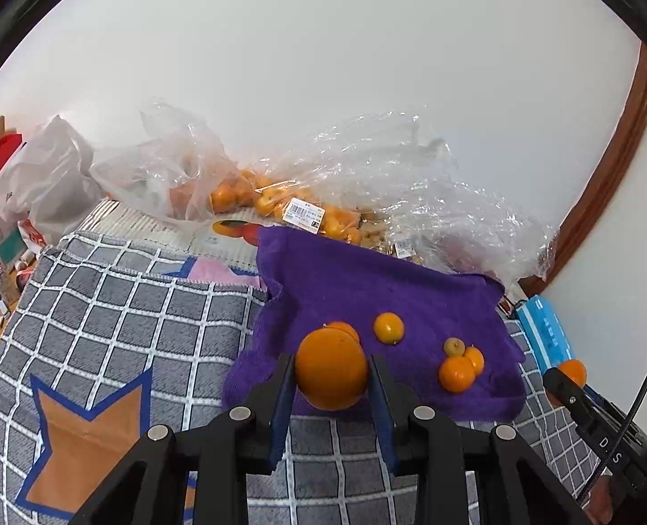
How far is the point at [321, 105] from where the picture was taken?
about 38.1 centimetres

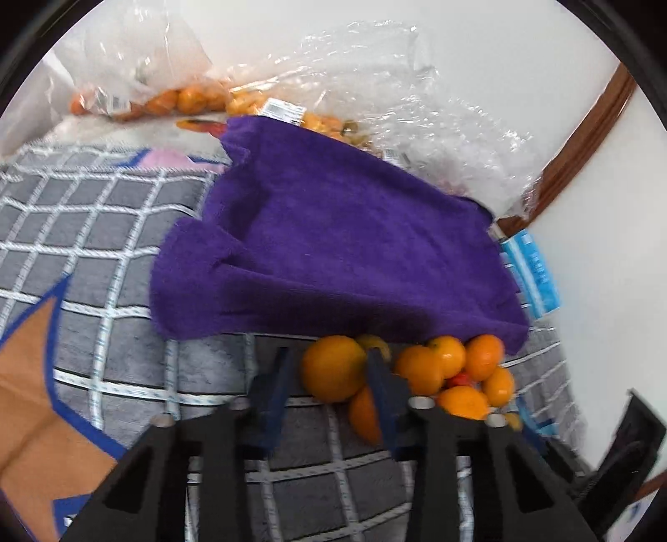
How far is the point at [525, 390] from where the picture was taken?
about 21.8 centimetres

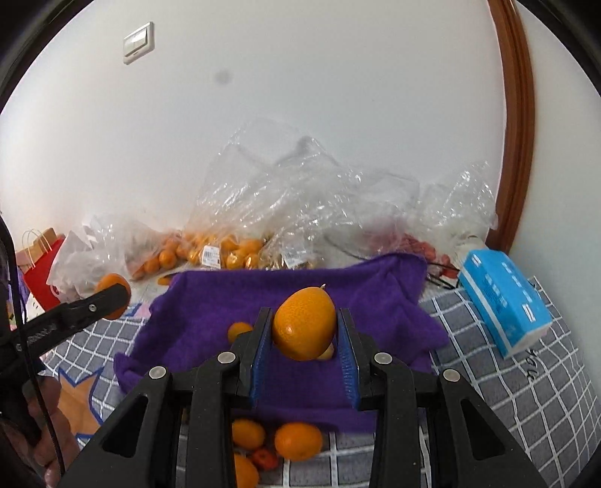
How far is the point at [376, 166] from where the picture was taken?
about 40.5 centimetres

